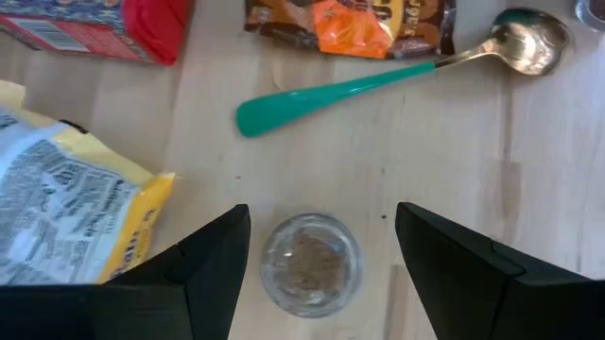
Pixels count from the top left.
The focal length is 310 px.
The separation between the fingertips and the metal spoon measures 15.5 centimetres.
